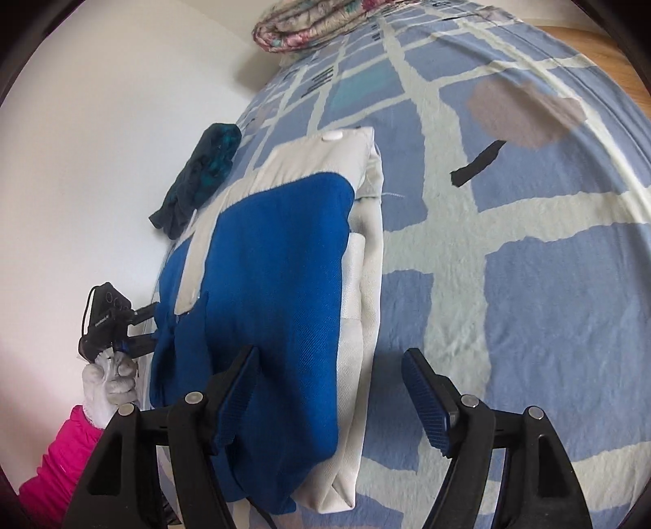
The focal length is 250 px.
Q1. For this image, is the camera closer to point <176, 214> or not, when compared with the bed @ <529, 285>?
[A] No [B] Yes
A1. [A] No

Q2. From where this photo was taken, how far away is point <400, 309>?
[A] 6.6 centimeters [B] 3.0 centimeters [C] 31.5 centimeters [D] 14.4 centimeters
A2. [D] 14.4 centimeters

Q3. What is the depth value of point <479, 153>?
[A] 29.4 centimeters [B] 14.1 centimeters [C] 128.8 centimeters [D] 61.6 centimeters
A3. [B] 14.1 centimeters

